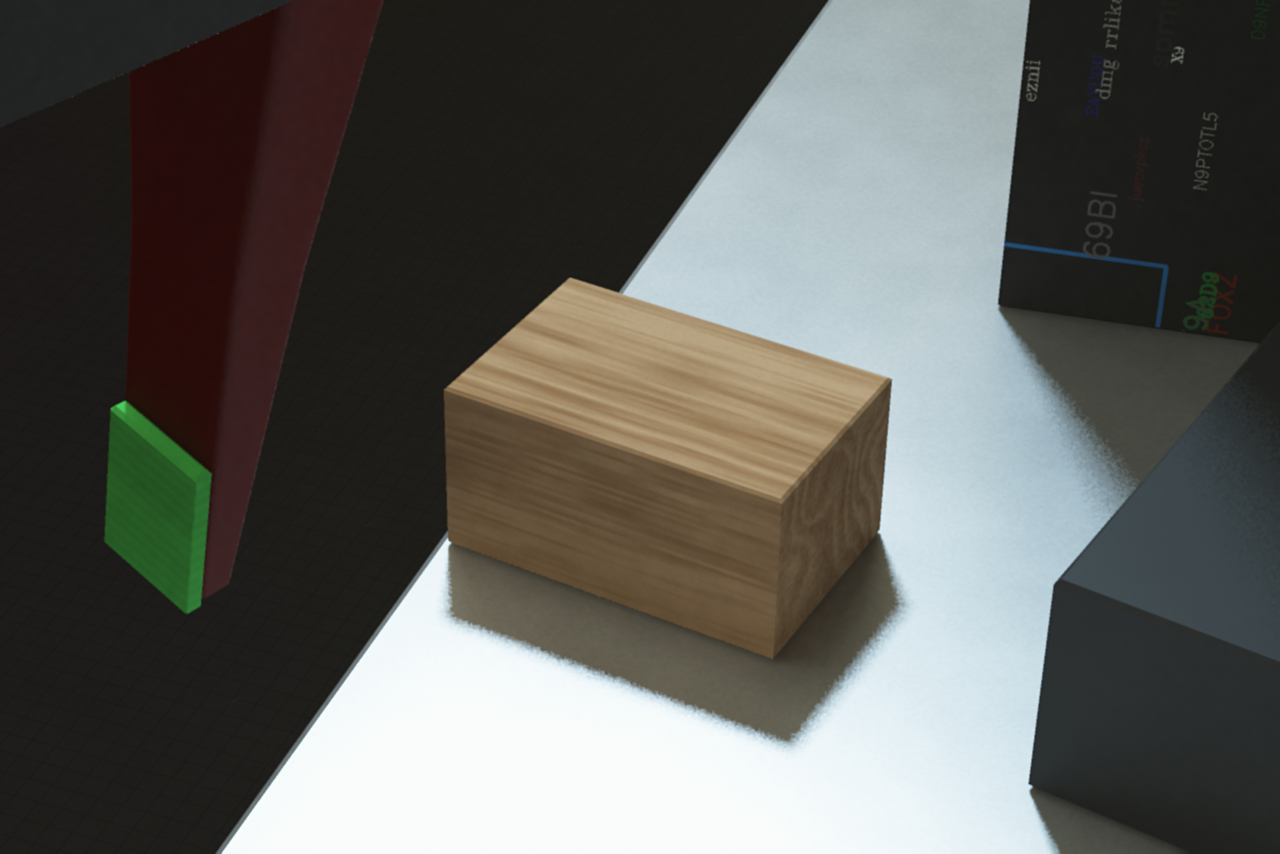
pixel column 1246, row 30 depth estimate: 492 millimeters.
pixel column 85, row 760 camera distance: 1575 millimeters.
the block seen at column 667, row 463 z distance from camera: 438 millimeters.
